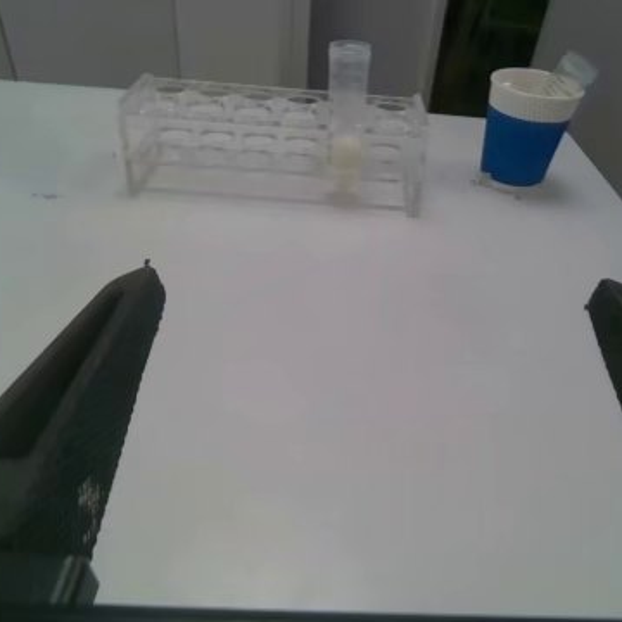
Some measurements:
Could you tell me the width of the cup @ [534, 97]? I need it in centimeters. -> 6.3 cm
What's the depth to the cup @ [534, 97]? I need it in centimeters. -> 44.6 cm
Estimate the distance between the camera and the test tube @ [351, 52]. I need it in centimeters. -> 40.5 cm
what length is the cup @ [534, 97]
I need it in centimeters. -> 9.9 cm
